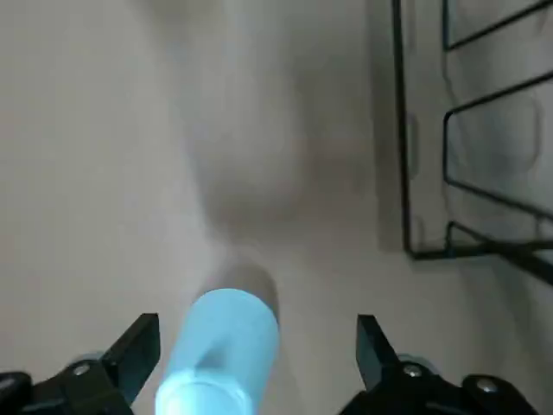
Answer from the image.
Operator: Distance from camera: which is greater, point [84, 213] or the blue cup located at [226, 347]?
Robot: point [84, 213]
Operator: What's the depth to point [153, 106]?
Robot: 23.0 centimetres
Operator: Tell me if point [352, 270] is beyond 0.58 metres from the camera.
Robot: no
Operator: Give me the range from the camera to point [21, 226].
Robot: 25.3 centimetres
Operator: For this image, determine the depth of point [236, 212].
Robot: 24.2 centimetres
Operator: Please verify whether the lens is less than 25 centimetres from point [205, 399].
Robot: yes
